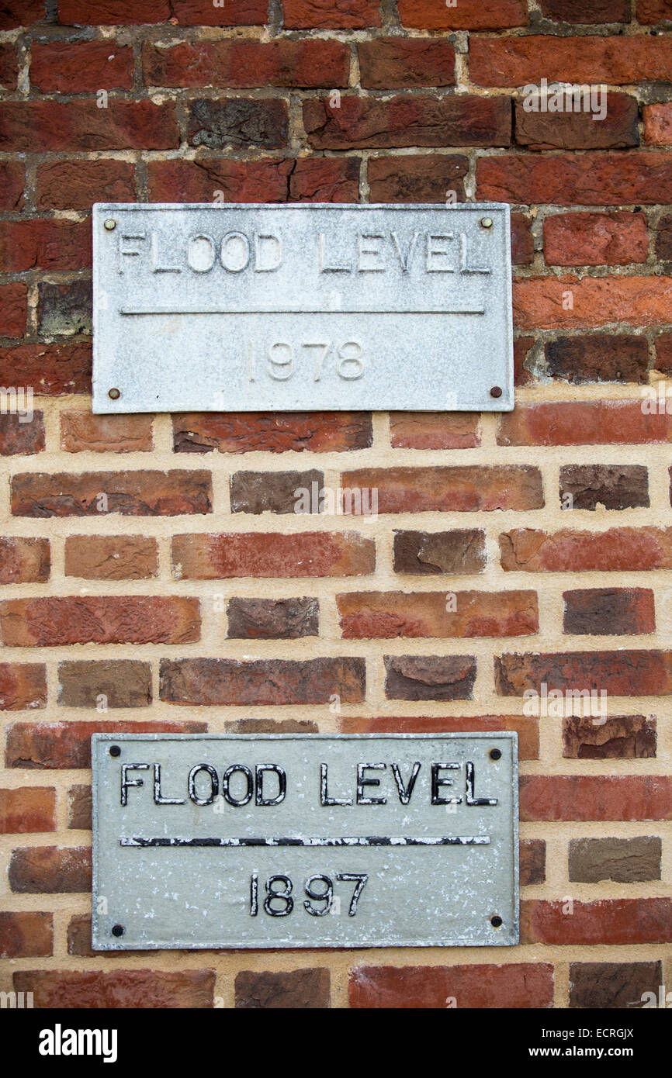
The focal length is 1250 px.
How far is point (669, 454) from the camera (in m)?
1.392
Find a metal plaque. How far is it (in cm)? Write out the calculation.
Location: (306, 840)
Endpoints: (95, 843), (516, 840)
Apparent size = sqrt((516 - 95)^2 + (843 - 840)^2) = 421 px
Real size: about 45.6 cm
Distance from the camera = focal length * real size / apparent size = 1250 * 45.6 / 421 = 135.4 cm
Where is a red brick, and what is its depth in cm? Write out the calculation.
Location: (451, 986)
Endpoints: (350, 987), (552, 986)
Apparent size = sqrt((552 - 350)^2 + (987 - 986)^2) = 202 px
Real size: about 22.1 cm
Distance from the camera = focal length * real size / apparent size = 1250 * 22.1 / 202 = 136.8 cm
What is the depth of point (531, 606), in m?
1.380
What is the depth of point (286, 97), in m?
1.384
